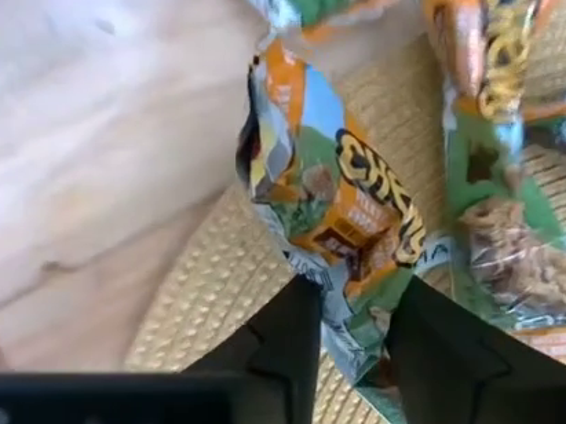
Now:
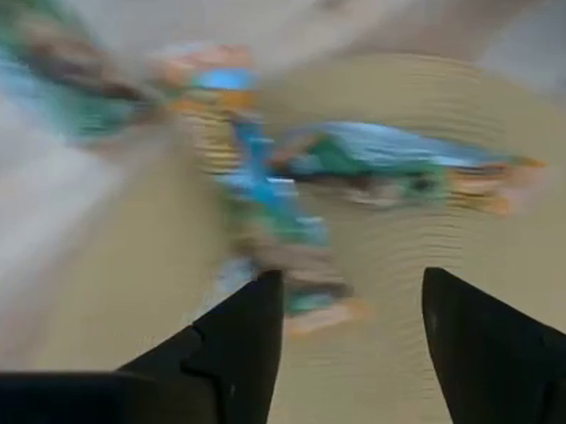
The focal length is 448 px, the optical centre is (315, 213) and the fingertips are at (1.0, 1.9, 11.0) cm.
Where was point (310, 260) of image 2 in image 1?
[545, 267]
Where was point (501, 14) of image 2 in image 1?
out of view
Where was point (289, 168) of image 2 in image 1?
[559, 130]
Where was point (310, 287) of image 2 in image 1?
[537, 304]
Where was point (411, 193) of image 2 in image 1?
out of view
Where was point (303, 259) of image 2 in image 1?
[537, 263]
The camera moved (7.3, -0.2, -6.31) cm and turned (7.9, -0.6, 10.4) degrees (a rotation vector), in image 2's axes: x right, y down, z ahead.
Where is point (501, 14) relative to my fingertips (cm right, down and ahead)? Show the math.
In image 1: out of view, so can't triangulate
Estimated depth ≈ 23.6 cm
Right of the camera ≈ 9.9 cm
Down from the camera ≈ -10.6 cm
Offset = (right, down, depth) - fingertips = (9.9, -10.6, 23.6) - (1.0, 1.9, 11.0) = (8.9, -12.5, 12.6) cm
Would closing now pinch that exact spot? no
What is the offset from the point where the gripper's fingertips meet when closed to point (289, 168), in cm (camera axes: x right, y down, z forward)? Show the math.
In image 1: (559, 130)
Lens distortion: small
Without the rotation = (559, 130) rotated by (-7.9, 0.6, -10.4) degrees = (546, 150)
Shift in x = 546 - 289 = 257 px
Pixels from centre = 546 - 315 = 231 px
Depth = (focal length · move right - pixels from centre · move ahead) / shift = (448 · 7.3 - 231 · (-6.31)) / 257 = (3270.4 - (-1457.61)) / 257 = 4728.01 / 257 = 18.4 cm
Right of the camera = (x - centre x) · depth / focal length = (289 - 315) · 18.4 / 448 = -1.1 cm
Down from the camera = (y - centre y) · depth / focal length = (168 - 213) · 18.4 / 448 = -1.8 cm
Offset = (right, down, depth) - fingertips = (-1.1, -1.8, 18.4) - (1.0, 1.9, 11.0) = (-2.1, -3.7, 7.4) cm
Would closing now pinch that exact spot? no
